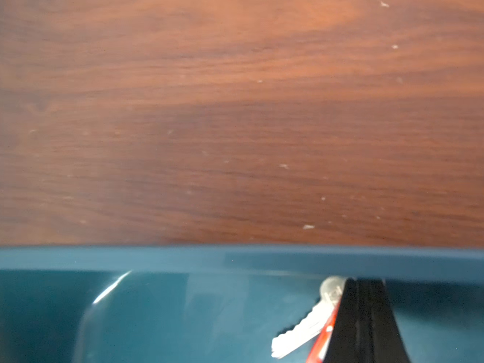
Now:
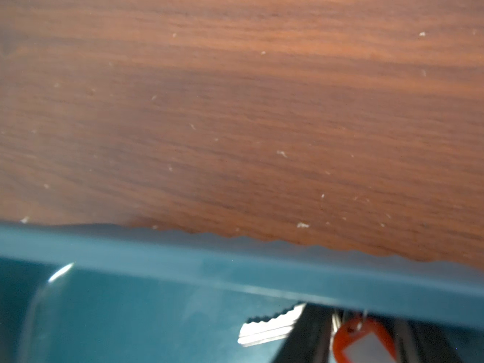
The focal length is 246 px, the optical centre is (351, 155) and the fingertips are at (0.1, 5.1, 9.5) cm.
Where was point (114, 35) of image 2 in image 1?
[131, 83]
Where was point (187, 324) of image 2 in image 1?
[218, 335]
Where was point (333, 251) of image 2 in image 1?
[336, 243]
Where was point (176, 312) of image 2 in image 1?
[208, 324]
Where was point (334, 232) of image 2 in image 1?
[337, 229]
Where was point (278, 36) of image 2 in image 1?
[271, 66]
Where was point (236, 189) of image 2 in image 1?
[248, 202]
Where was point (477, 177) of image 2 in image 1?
[457, 164]
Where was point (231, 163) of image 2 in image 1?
[241, 180]
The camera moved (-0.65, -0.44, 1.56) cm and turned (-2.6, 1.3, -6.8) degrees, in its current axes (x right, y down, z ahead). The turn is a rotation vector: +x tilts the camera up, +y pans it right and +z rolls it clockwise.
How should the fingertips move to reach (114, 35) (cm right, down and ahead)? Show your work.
In image 1: (131, 83)
Lens distortion: small
Without the rotation = (131, 83) rotated by (2.6, -1.3, 6.8) degrees = (128, 42)
Shift in x = 128 - 114 = 14 px
Pixels from centre = 128 - 351 = -223 px
Depth = (focal length * move right - pixels from centre * move ahead) / shift = (246 * (-0.65) - (-223) * 1.56) / 14 = (-159.9 - (-347.88)) / 14 = 187.98 / 14 = 13.4 cm
Right of the camera ~ -13.0 cm
Down from the camera ~ -6.1 cm
Offset = (right, down, depth) - fingertips = (-13.0, -6.1, 13.4) - (0.1, 5.1, 9.5) = (-13.1, -11.2, 3.9) cm
Would the fingertips close on that exact spot? no
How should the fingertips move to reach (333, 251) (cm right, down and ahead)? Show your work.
In image 1: (336, 243)
Lens distortion: small
Without the rotation = (336, 243) rotated by (2.6, -1.3, 6.8) degrees = (321, 228)
Shift in y = 228 - 251 = -23 px
Pixels from centre = 228 - 155 = 73 px
Depth = (focal length * move down - pixels from centre * move ahead) / shift = (246 * (-0.44) - 73 * 1.56) / (-23) = (-108.24 - 113.88) / (-23) = -222.12 / (-23) = 9.7 cm
Right of the camera ~ -0.7 cm
Down from the camera ~ 3.5 cm
Offset = (right, down, depth) - fingertips = (-0.7, 3.5, 9.7) - (0.1, 5.1, 9.5) = (-0.8, -1.6, 0.2) cm
Would the fingertips close on that exact spot? maybe
